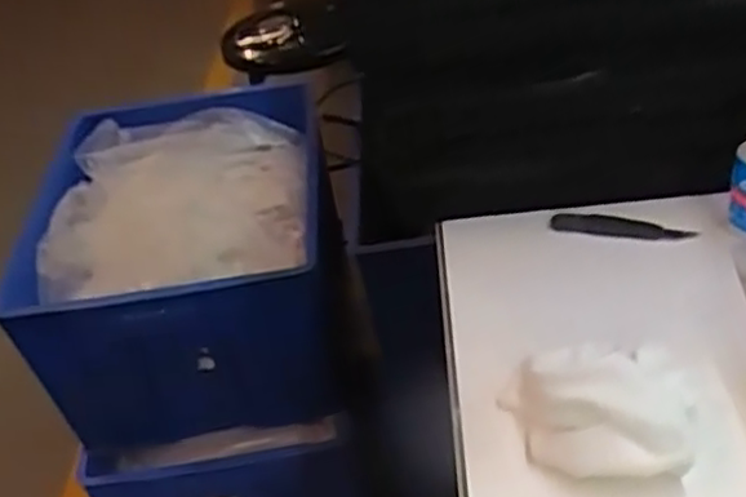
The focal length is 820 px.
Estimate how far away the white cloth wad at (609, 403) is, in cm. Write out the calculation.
Endpoints: (498, 403), (695, 403)
Actual size ≈ 9.1 cm
Size in the image = 695 - 498 = 197 px
Distance = focal length · actual size / size in the image = 820 · 9.1 / 197 = 37.9 cm
